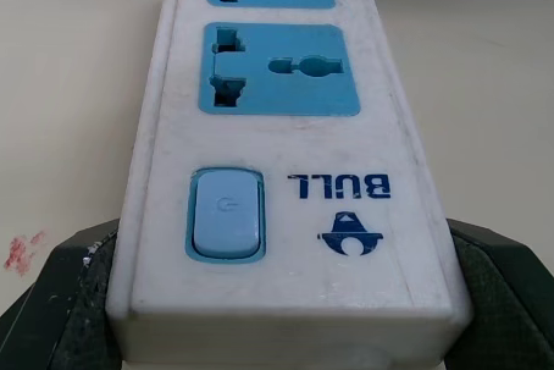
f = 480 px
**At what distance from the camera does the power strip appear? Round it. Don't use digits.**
Eight centimetres

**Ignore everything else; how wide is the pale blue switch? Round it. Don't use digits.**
One centimetre

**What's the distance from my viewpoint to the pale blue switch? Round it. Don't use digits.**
Eight centimetres

